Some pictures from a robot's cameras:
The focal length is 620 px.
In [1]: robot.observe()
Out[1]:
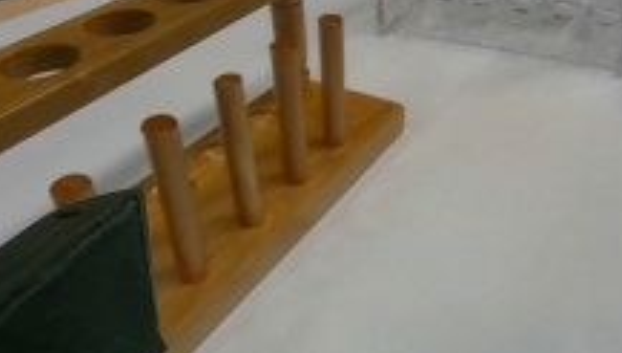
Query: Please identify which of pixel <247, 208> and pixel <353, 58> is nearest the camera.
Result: pixel <247, 208>
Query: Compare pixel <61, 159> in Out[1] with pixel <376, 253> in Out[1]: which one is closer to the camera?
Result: pixel <376, 253> in Out[1]
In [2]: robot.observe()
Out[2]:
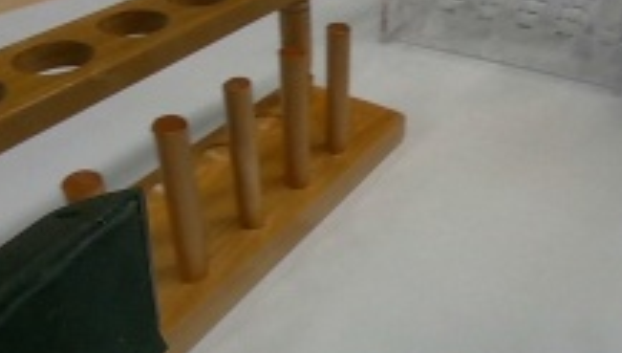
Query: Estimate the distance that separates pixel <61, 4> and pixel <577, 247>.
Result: approximately 15.0 inches
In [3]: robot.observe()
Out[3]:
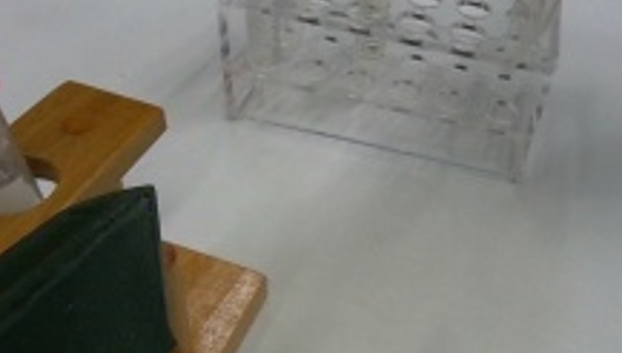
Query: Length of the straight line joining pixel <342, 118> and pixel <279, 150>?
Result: approximately 1.4 inches
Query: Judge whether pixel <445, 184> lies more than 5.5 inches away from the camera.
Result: yes
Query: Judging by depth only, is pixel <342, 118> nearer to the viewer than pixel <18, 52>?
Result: yes
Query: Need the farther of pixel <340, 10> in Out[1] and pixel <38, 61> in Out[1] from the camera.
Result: pixel <340, 10> in Out[1]
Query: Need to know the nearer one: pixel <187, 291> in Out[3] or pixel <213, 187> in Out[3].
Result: pixel <187, 291> in Out[3]
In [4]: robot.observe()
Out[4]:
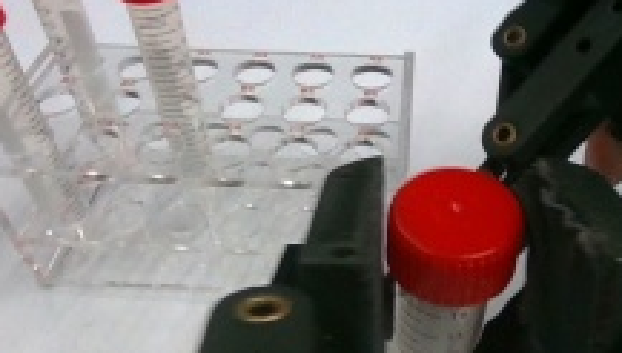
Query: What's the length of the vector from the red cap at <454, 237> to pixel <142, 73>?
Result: approximately 8.4 inches
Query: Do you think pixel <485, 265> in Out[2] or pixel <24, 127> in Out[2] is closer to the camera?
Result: pixel <24, 127> in Out[2]
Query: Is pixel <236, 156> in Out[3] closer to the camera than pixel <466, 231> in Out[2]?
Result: no
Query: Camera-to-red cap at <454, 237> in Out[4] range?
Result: approximately 3.3 inches
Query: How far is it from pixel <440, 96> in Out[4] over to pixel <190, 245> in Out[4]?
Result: approximately 6.9 inches
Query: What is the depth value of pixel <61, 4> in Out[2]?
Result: approximately 18.0 inches
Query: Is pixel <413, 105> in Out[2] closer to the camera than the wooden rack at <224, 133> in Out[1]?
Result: no
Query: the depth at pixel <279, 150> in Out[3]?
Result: approximately 12.6 inches
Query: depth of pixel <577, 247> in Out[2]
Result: approximately 9.5 inches
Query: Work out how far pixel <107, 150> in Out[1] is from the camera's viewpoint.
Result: approximately 12.3 inches
